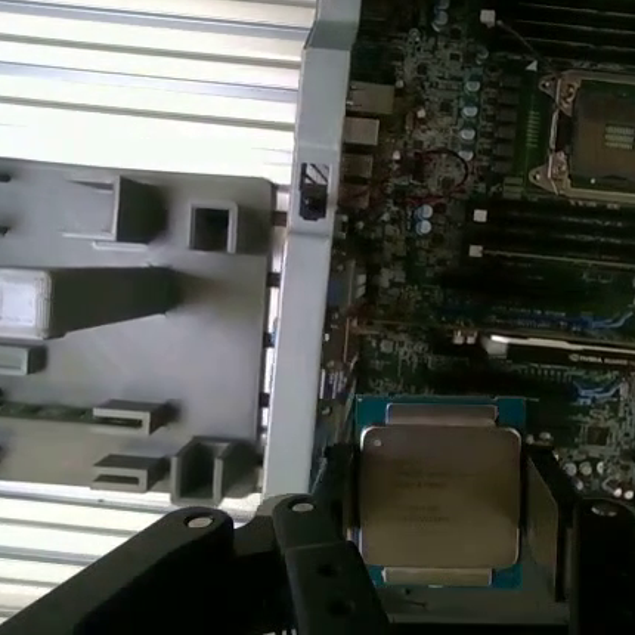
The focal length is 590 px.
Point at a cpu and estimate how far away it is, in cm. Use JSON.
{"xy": [439, 496], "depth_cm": 15.5}
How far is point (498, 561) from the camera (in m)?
0.156
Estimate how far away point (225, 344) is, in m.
0.374
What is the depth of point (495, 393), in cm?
35.6
